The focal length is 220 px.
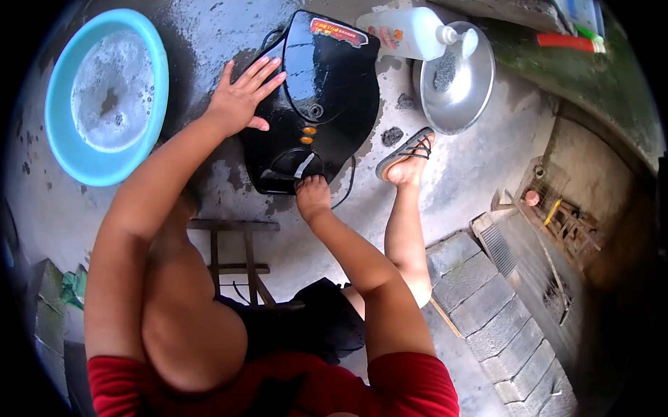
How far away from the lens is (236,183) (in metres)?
0.552

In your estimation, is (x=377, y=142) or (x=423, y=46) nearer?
(x=423, y=46)

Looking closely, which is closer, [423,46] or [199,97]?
[423,46]

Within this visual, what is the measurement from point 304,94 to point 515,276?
1.708 m

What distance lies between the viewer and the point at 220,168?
50.5 centimetres

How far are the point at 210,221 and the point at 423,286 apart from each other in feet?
1.989

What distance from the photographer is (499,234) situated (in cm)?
126.6

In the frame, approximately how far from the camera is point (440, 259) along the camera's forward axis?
1.143m

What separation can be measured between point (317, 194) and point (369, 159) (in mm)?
279

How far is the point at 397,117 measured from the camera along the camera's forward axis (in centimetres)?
61.9

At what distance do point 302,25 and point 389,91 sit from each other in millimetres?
340

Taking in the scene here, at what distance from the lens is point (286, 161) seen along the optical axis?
1.475 feet

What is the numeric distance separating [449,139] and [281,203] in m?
0.683

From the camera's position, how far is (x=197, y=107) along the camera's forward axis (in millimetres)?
384

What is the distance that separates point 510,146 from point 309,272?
138.9 cm

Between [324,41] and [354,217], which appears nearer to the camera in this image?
[324,41]

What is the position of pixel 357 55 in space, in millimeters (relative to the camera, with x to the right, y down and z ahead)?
(45, -296, 350)

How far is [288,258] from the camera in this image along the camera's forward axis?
0.833 meters

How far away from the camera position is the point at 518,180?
1.354 m

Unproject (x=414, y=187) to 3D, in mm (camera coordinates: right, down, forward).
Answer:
(245, -65, 636)

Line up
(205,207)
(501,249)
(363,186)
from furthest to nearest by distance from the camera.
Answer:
(501,249)
(363,186)
(205,207)

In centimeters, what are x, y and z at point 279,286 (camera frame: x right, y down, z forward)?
(-24.4, 34.4, 91.4)

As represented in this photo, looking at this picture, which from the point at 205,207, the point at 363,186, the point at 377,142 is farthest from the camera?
the point at 363,186
